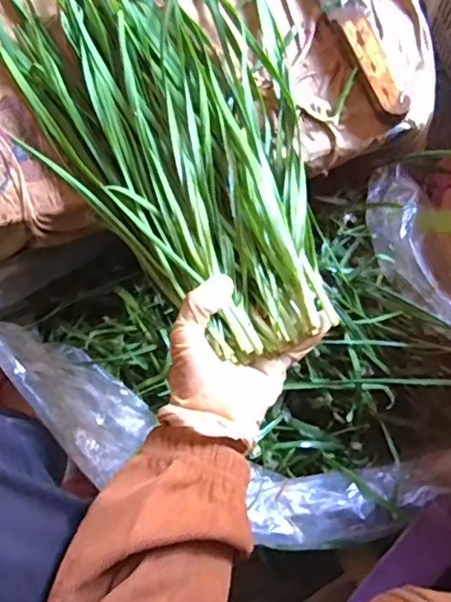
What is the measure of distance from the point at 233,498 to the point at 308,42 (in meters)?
0.414

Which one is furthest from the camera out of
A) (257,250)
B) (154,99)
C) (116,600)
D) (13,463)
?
(154,99)

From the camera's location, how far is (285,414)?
0.605 metres

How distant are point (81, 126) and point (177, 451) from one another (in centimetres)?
29.5

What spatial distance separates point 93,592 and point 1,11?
502 mm

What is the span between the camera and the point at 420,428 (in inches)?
24.13

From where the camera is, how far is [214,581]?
340 mm

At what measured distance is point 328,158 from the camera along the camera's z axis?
1.689 ft

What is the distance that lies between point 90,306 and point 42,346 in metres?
0.112

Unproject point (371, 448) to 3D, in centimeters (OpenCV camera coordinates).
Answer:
(16.1, 16.2, 62.8)

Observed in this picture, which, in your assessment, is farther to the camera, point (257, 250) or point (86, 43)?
point (86, 43)

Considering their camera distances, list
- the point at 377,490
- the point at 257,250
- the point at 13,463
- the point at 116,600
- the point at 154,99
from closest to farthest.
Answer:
1. the point at 116,600
2. the point at 13,463
3. the point at 257,250
4. the point at 154,99
5. the point at 377,490

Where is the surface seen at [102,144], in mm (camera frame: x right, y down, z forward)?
(-105, -133, 487)

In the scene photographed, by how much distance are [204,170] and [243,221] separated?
0.185 ft

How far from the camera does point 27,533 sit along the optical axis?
1.125 ft

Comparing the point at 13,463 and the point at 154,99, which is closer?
the point at 13,463

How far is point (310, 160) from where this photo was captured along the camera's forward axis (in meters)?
0.515

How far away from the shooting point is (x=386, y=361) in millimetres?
620

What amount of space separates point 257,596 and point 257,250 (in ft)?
1.948

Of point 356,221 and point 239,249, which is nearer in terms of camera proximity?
point 239,249

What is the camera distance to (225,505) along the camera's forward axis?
1.137 ft

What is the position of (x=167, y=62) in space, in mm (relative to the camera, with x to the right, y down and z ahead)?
(-51, -212, 507)

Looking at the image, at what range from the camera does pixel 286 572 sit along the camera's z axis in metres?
0.716
